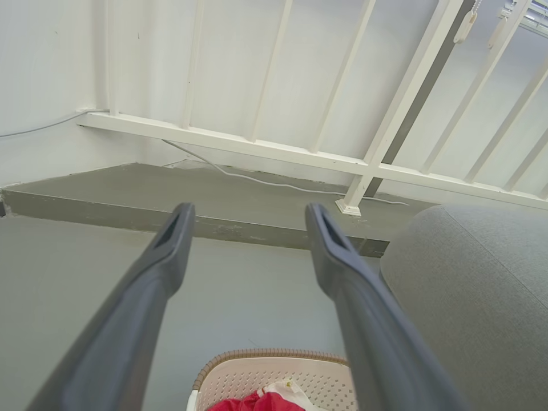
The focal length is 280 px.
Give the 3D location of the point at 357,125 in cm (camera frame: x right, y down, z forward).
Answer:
(30.6, -29.7, 105.6)

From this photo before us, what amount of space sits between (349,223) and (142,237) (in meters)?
0.619

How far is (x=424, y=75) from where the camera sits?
30.09 inches

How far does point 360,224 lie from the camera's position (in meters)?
0.933

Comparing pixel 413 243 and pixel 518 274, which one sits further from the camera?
pixel 413 243

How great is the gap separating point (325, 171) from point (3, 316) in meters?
1.018

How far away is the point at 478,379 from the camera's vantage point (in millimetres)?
460

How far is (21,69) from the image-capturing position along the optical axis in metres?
0.490

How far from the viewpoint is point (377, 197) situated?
1146mm

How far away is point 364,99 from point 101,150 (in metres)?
0.880

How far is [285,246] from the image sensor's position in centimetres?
83.7

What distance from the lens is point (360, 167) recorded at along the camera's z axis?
88.5cm

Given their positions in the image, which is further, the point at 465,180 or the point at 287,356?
the point at 465,180

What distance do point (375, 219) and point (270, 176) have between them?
0.394m

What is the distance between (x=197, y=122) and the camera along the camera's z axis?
93.9 centimetres

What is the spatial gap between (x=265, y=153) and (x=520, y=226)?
22.63 inches

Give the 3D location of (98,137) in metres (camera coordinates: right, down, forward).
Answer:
(-0.488, -0.189, 0.713)

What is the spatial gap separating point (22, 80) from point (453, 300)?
94.6 centimetres

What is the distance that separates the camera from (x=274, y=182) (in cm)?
101.1

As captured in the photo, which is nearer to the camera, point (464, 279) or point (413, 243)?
point (464, 279)

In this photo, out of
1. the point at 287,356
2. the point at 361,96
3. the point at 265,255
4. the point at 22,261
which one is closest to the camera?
the point at 287,356

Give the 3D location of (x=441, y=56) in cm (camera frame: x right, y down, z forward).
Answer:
(50.4, -44.9, 86.5)

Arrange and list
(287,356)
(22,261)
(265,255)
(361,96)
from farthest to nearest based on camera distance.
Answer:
(361,96) → (265,255) → (22,261) → (287,356)
